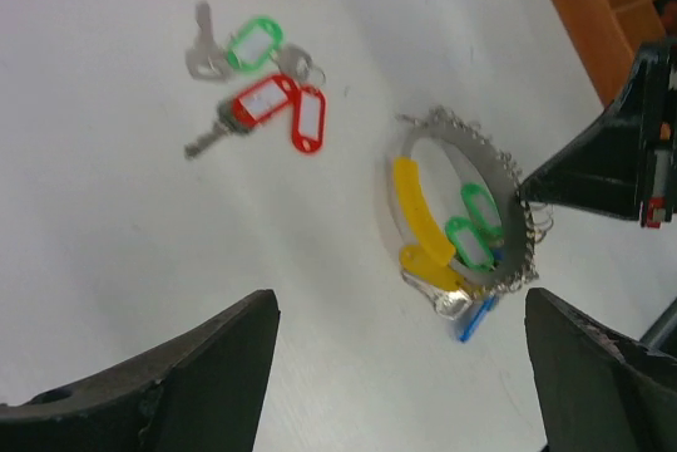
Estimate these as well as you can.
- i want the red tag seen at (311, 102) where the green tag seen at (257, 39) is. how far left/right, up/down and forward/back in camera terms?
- 3.3 centimetres to the left, 3.7 centimetres up, 1.2 centimetres back
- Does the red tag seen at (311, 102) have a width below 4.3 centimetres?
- yep
